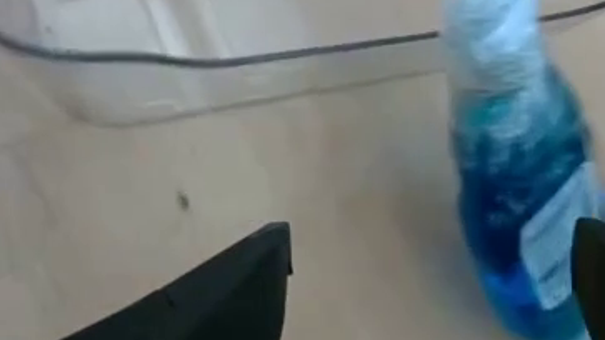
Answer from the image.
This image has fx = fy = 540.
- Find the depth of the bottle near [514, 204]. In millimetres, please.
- 179 millimetres from the camera.
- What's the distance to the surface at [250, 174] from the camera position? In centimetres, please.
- I'd estimate 24.4 centimetres.
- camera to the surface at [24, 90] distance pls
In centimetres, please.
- 22.4 centimetres from the camera.
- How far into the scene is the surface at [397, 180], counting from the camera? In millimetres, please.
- Somewhere near 262 millimetres.
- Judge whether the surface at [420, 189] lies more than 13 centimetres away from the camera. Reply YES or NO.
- YES.
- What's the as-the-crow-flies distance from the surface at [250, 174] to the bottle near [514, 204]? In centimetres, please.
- Best guess: 11.6 centimetres.
